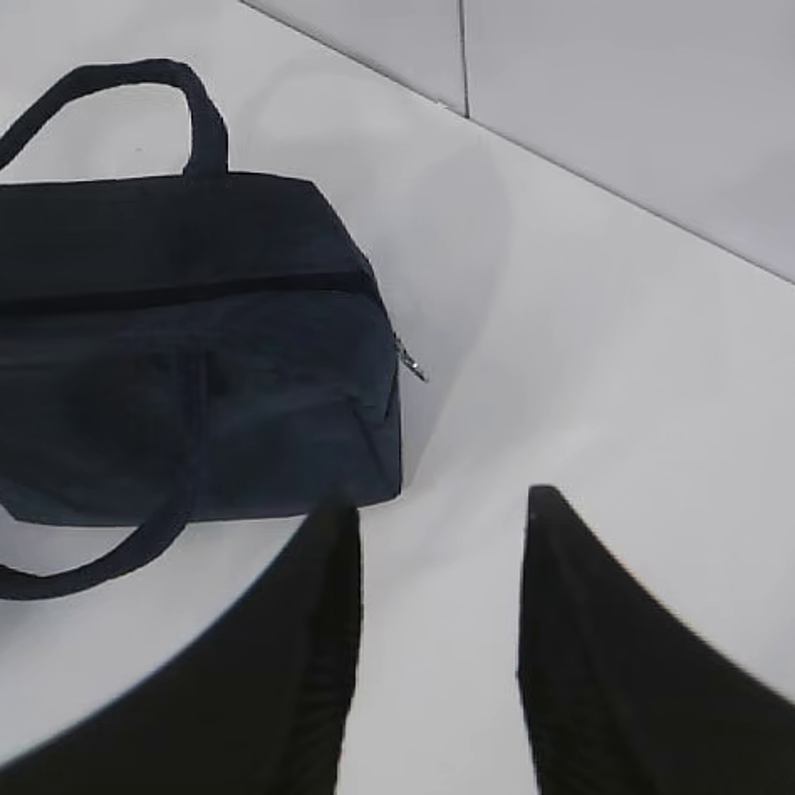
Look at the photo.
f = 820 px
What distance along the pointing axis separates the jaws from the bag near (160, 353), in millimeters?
217mm
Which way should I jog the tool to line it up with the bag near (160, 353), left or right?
Left
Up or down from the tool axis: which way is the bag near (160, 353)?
Down
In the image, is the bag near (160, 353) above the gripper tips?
Yes
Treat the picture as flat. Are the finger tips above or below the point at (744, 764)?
Above
